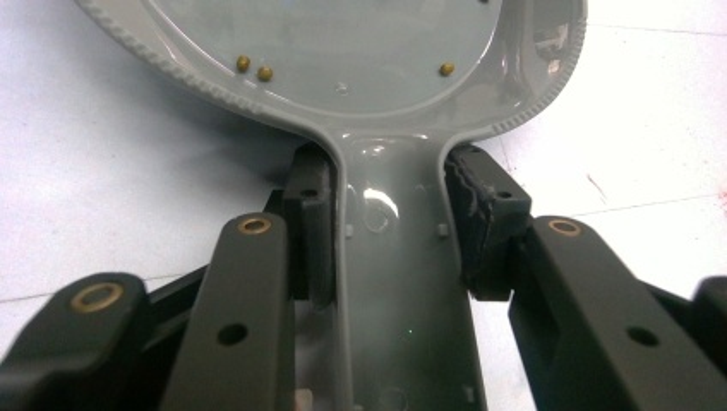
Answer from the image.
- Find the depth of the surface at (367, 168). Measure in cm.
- 9.2 cm
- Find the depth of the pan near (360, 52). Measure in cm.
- 12.5 cm
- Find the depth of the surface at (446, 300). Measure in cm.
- 8.1 cm
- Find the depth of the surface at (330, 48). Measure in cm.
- 12.2 cm
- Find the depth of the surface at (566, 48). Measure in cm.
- 11.4 cm
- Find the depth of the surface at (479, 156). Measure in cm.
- 9.3 cm
